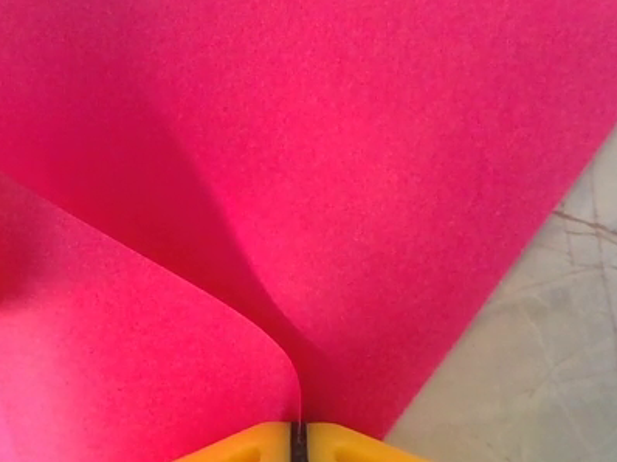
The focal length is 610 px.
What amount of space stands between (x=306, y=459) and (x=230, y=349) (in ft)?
0.071

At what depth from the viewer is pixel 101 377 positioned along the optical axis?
101 mm

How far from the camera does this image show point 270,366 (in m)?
0.091

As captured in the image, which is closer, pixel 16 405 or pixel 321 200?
pixel 321 200

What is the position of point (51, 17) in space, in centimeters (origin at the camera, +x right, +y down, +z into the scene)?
(-4.0, -3.3, 9.2)

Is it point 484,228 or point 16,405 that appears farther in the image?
point 16,405

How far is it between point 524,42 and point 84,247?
71mm

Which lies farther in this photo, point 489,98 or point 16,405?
point 16,405

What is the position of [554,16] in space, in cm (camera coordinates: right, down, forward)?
(2.9, -2.5, 7.2)

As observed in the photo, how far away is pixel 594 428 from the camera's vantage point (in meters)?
0.080

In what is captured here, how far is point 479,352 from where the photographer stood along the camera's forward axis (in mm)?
83

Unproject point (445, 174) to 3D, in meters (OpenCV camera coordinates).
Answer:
(0.018, -0.007, 0.078)

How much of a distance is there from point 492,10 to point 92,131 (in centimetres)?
6.0

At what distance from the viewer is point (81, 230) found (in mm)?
97

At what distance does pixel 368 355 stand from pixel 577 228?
32 millimetres

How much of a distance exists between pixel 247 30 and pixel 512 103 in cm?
3.6

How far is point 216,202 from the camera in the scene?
0.089 metres

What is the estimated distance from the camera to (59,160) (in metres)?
0.097

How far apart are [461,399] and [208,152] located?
5.0 cm

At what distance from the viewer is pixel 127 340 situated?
0.098m

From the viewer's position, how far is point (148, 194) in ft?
0.303
